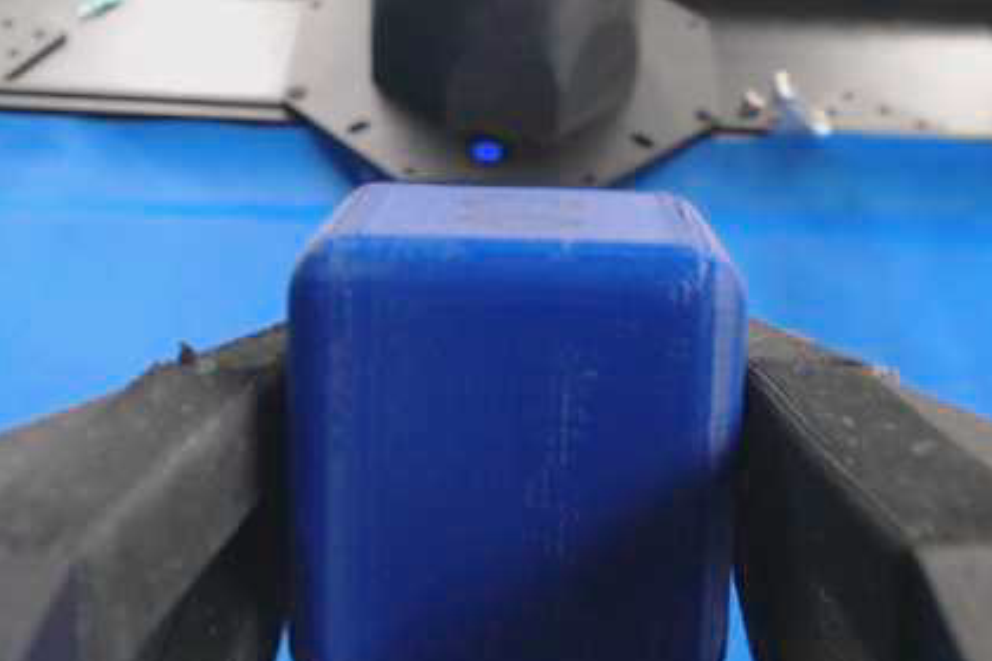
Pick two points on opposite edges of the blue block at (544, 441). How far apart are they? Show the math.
Actual size ≈ 3.8 cm
Edge pixels: (287, 433), (733, 448)
Apparent size = √((733 − 287)² + (448 − 433)²) = 446 px
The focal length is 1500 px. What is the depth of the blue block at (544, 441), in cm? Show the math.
Depth = focal length × actual size / apparent size = 1500 × 3.8 / 446 = 12.8 cm
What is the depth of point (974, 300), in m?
0.625
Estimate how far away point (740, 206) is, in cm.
65.5
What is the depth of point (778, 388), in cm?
12.9
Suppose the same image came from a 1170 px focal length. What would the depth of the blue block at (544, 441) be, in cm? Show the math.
Depth = focal length × actual size / apparent size = 1170 × 3.8 / 446 = 10.0 cm
